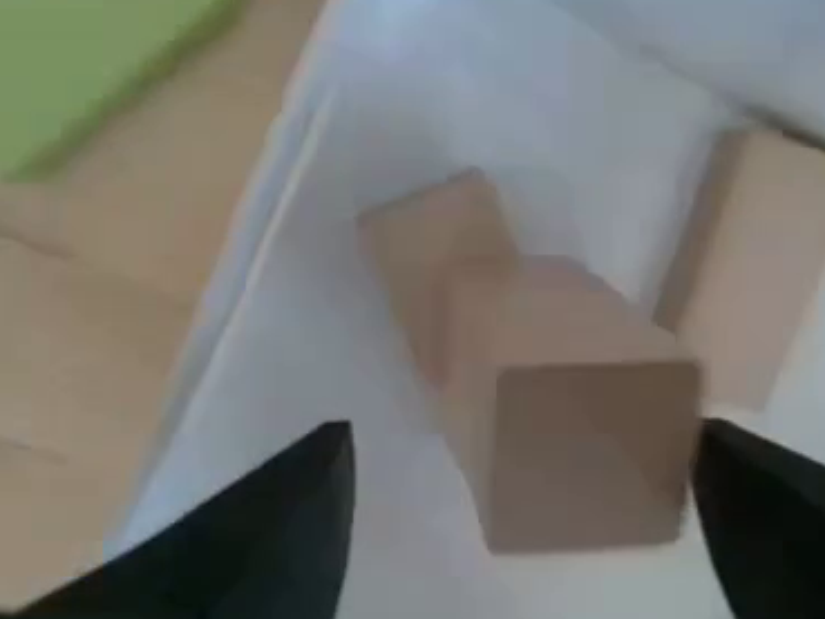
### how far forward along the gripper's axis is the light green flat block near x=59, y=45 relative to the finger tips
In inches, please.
Approx. 2.0 in.

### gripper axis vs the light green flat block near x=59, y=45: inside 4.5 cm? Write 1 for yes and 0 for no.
0

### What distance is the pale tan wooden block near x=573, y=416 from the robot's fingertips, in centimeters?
I estimate 1.4 cm.

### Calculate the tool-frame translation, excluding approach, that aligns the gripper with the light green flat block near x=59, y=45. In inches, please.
You'd move 3.4 in left and 2.3 in up.

